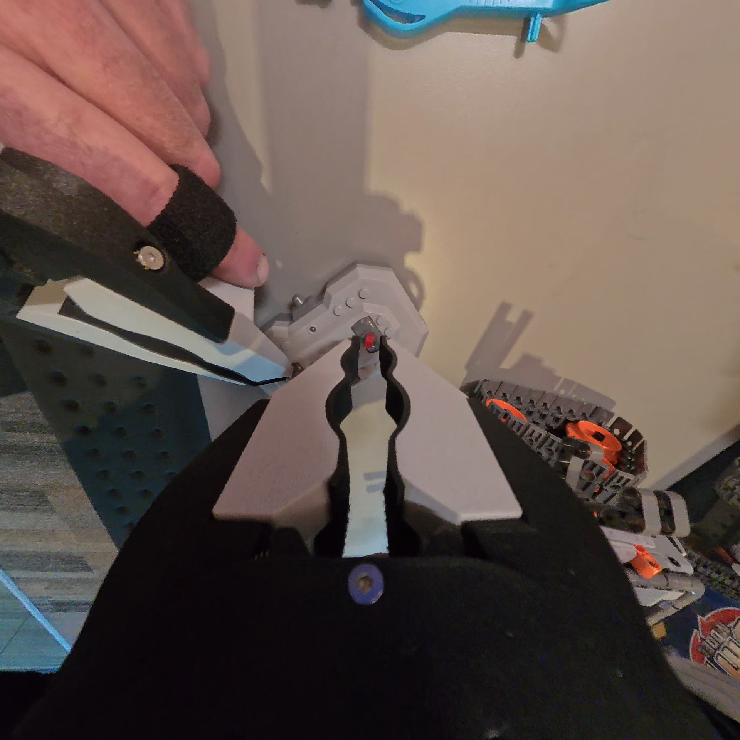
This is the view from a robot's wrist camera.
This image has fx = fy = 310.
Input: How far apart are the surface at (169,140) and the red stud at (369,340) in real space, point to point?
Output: 0.106 m.
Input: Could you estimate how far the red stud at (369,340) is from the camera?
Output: 0.162 m.
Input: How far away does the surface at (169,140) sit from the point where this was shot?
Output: 0.094 m.
